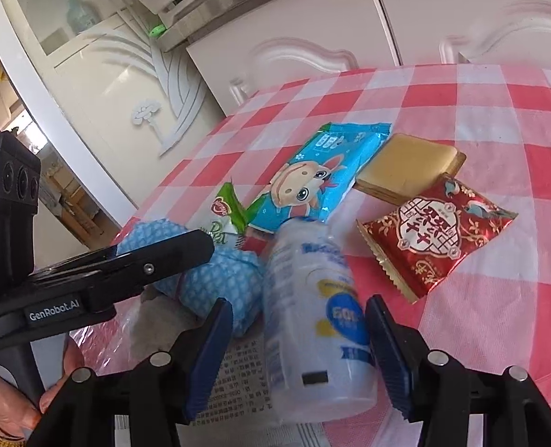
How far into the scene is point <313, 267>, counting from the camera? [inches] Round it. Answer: It's 5 inches away.
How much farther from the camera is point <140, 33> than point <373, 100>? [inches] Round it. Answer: Roughly 8 inches farther from the camera.
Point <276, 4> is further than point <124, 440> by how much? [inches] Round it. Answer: About 8 inches further away.
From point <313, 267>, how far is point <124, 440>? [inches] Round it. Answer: Just about 7 inches.
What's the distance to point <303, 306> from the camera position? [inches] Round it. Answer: I'd say 4 inches.
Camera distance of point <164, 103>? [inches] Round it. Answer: It's about 23 inches away.
